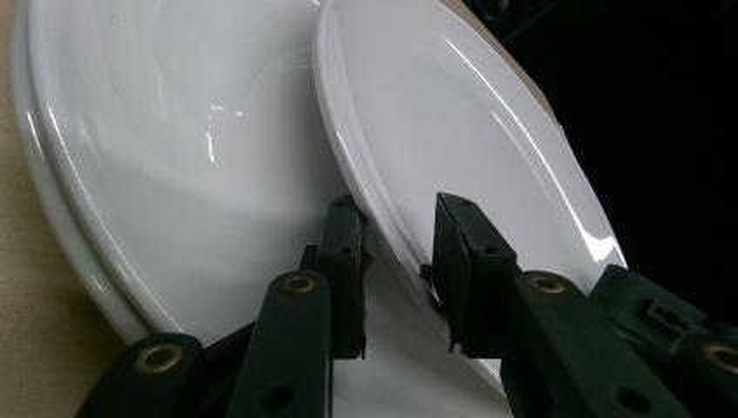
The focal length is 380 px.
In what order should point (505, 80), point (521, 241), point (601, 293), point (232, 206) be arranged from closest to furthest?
point (232, 206) < point (601, 293) < point (521, 241) < point (505, 80)

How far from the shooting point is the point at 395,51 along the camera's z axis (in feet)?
0.606

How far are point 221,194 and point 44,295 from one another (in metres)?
0.037

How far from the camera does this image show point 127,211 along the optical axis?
70mm

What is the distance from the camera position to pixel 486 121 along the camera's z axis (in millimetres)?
219

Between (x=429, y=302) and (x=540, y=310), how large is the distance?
33 mm

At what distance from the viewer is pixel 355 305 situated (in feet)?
0.245

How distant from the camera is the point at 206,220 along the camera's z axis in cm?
8.2

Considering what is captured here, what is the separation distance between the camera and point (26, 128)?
0.063 m

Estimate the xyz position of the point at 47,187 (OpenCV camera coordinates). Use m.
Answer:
(-0.055, -0.004, 0.064)

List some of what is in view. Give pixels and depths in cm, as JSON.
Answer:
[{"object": "top plate", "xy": [453, 112], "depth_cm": 20.4}]

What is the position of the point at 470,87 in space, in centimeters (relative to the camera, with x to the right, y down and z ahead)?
(5.9, -7.0, 21.7)

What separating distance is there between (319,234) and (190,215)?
33 millimetres

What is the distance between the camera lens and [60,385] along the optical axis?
0.212 feet

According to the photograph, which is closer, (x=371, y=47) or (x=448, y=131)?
(x=371, y=47)

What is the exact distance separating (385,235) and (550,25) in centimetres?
207.2

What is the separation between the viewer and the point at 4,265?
67 millimetres

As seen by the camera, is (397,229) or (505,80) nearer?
(397,229)
